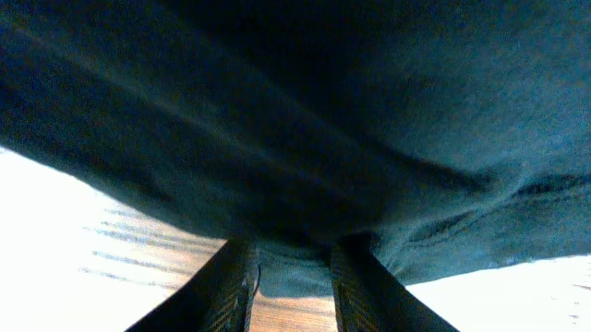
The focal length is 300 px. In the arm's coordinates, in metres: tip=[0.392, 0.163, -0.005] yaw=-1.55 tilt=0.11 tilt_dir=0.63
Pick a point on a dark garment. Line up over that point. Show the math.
Dark garment: at (292, 124)
Going straight down, the gripper lands at: (293, 263)
Offset right in the image ≈ 0.000 m
Offset up in the image ≈ 0.048 m
Image right, in the arm's axes = (cos(yaw), sin(yaw)) = (cos(-1.55), sin(-1.55)) = (0.021, -1.000)
Image up, in the arm's axes = (-sin(yaw), cos(yaw)) = (1.000, 0.021)
Move = offset right × image right + offset up × image up = 0.000 × (0.021, -1.000) + 0.048 × (1.000, 0.021) = (0.048, 0.001) m
New position = tip + move = (0.392, 0.163) + (0.048, 0.001) = (0.440, 0.164) m
Distance to move = √(0.048² + 0.001²) = 0.048 m
Lined up to begin with (within 0.02 m)? 0.048 ≥ 0.02, so no
